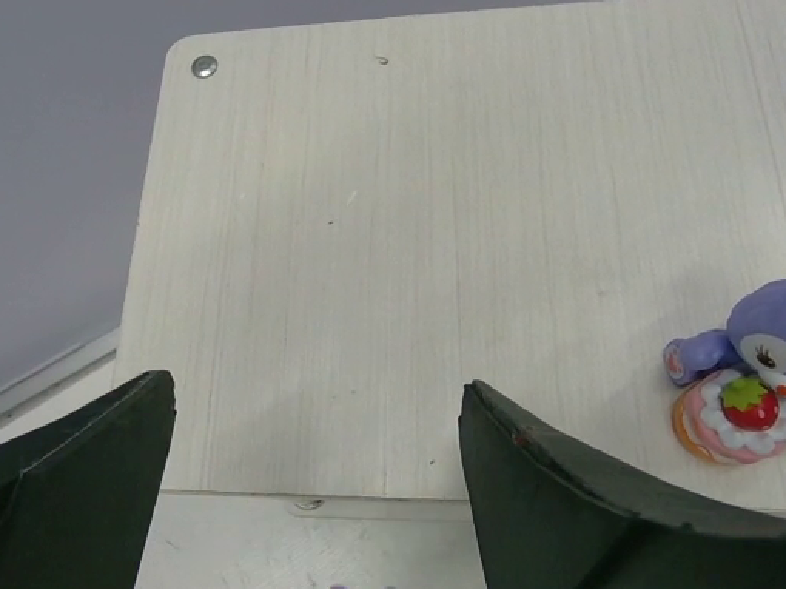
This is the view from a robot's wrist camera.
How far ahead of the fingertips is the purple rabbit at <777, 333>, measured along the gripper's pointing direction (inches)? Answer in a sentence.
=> Along the gripper's pointing direction, the purple rabbit at <777, 333> lies ahead of the fingertips by 0.4 inches.
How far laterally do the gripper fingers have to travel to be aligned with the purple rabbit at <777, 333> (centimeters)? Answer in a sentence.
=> The left-right offset of the purple rabbit at <777, 333> with respect to the end effector is 11.4 centimeters right.
